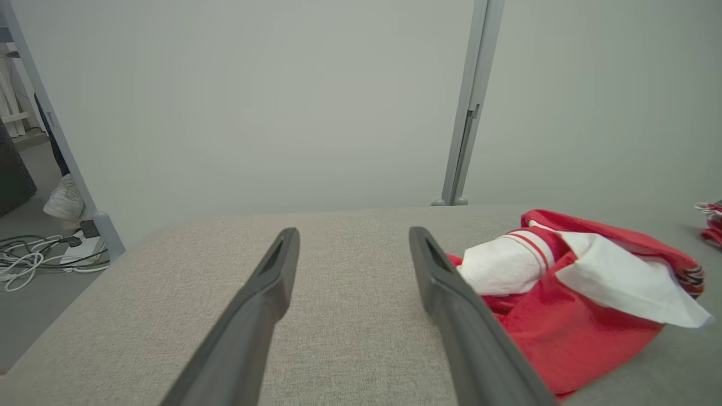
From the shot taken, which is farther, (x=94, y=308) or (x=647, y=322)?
(x=94, y=308)

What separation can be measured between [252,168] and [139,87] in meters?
0.298

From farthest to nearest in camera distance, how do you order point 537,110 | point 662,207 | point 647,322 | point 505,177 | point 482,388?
point 505,177
point 537,110
point 662,207
point 647,322
point 482,388

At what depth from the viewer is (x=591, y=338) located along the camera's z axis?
0.215 m

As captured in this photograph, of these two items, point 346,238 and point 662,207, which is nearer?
point 346,238

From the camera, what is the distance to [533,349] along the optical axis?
0.685ft

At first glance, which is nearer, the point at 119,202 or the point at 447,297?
the point at 447,297

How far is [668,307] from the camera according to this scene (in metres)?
0.208

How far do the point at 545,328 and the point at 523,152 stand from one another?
0.693m

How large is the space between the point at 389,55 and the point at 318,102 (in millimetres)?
192

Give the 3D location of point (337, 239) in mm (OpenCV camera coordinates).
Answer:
(-33, 33, 399)

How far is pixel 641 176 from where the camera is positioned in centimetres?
84.7

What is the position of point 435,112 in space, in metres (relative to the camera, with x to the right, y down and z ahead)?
(0.188, -0.264, 0.693)

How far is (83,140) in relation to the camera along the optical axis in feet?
2.092

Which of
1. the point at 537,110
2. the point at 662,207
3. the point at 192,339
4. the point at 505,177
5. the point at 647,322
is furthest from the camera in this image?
the point at 505,177

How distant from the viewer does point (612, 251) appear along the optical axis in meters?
0.228

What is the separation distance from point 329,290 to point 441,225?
22.1 cm

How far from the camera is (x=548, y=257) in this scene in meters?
0.246

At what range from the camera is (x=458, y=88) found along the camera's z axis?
2.199 ft

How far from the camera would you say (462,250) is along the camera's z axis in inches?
14.53

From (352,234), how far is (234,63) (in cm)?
48.8

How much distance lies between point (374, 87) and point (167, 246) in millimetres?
534

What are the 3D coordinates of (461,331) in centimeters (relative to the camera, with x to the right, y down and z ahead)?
(2.4, 2.7, 6.5)
